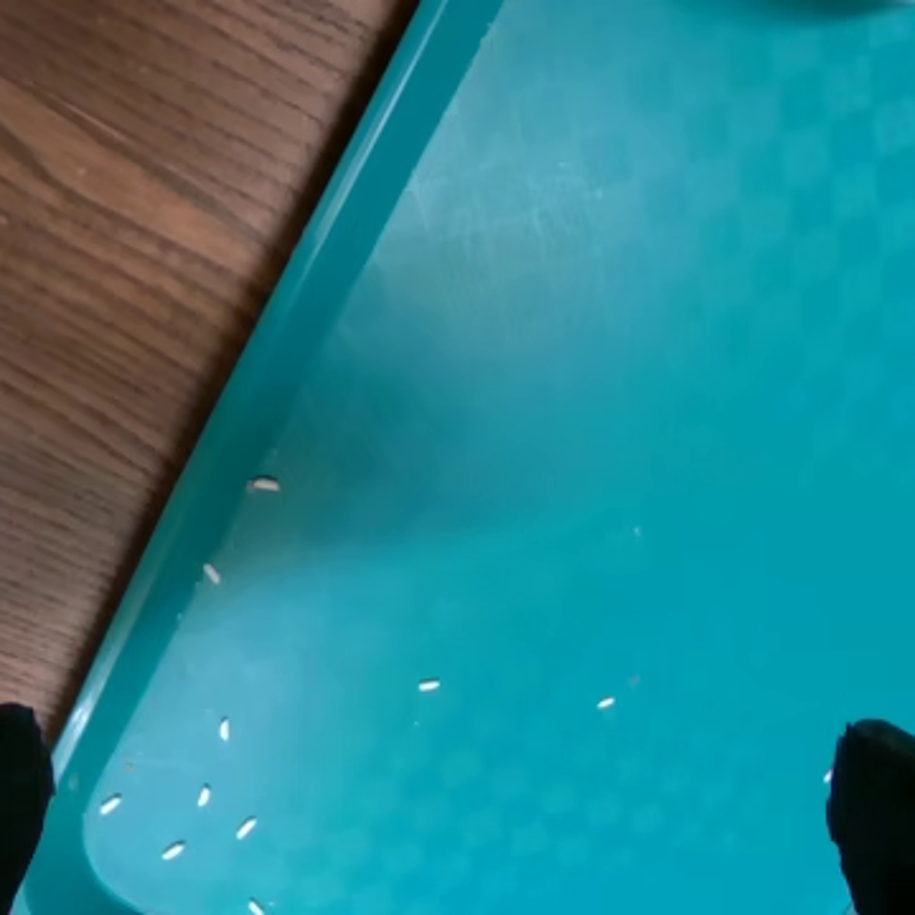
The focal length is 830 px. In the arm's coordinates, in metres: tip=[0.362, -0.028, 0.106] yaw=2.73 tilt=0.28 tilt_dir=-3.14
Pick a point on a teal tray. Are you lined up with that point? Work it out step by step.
Teal tray: at (725, 331)
Where the gripper would land: (319, 448)
Gap right in the image ≈ 0.104 m
Gap up in the image ≈ 0.024 m
Image right, in the arm's axes = (cos(yaw), sin(yaw)) = (cos(2.73), sin(2.73)) = (-0.916, 0.400)
Image up, in the arm's axes = (-sin(yaw), cos(yaw)) = (-0.400, -0.916)
Move = gap right × image right + gap up × image up = 0.104 × (-0.916, 0.400) + 0.024 × (-0.400, -0.916) = (-0.105, 0.020) m
Goal = tip + move = (0.362, -0.028) + (-0.105, 0.020) = (0.257, -0.008) m
Distance to move = √((-0.105)² + 0.020²) = 0.107 m
Lined up (within 0.02 m)? 0.107 ≥ 0.02, so no
